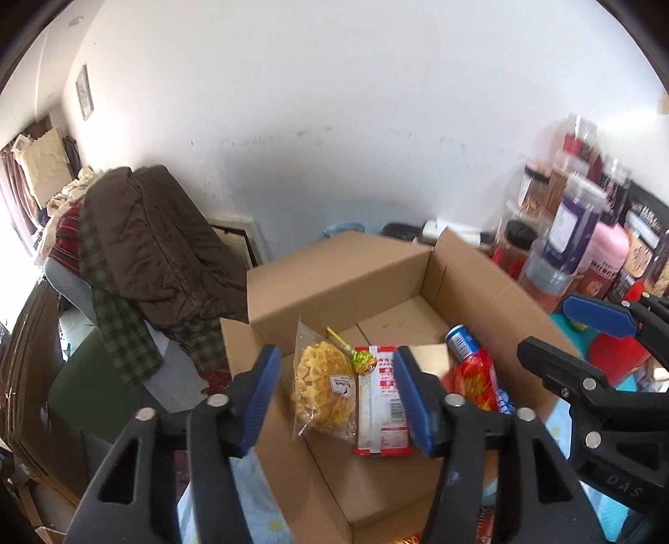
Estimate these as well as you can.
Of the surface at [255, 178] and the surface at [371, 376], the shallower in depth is the surface at [371, 376].
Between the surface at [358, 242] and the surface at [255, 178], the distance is 16.4 inches.
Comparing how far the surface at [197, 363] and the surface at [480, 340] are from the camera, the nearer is the surface at [480, 340].
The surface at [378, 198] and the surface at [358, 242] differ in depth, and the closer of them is the surface at [358, 242].
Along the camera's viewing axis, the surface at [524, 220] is 13.0 inches out.
